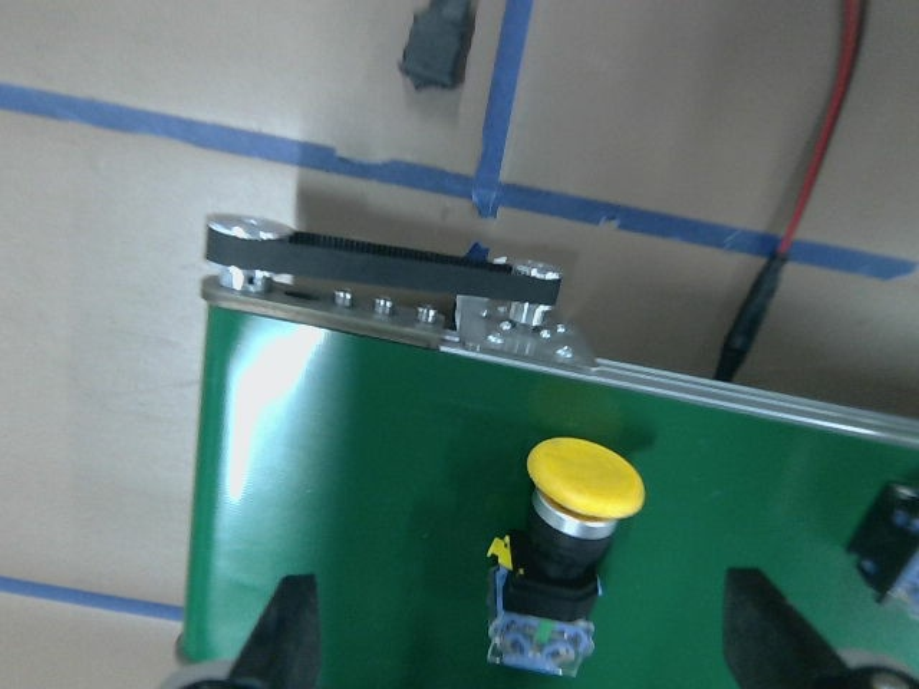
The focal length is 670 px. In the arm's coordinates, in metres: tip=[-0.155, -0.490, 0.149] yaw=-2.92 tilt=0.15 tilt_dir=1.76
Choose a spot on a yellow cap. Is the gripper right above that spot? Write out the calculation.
Yellow cap: at (576, 472)
Going straight down, the gripper lands at: (501, 456)
Gap right in the image: about 0.024 m
Gap up in the image: about 0.000 m
Image right, in the arm's axes = (cos(yaw), sin(yaw)) = (cos(-2.92), sin(-2.92)) = (-0.976, -0.220)
Image up, in the arm's axes = (-sin(yaw), cos(yaw)) = (0.220, -0.976)
Move = gap right * image right + gap up * image up = 0.024 * (-0.976, -0.220) + 0.000 * (0.220, -0.976) = (-0.023, -0.005) m
New position = tip + move = (-0.155, -0.490) + (-0.023, -0.005) = (-0.178, -0.495) m
Distance to move = sqrt((-0.023)^2 + (-0.005)^2) = 0.024 m
Lined up (within 0.02 m)? 0.024 >= 0.02, so no
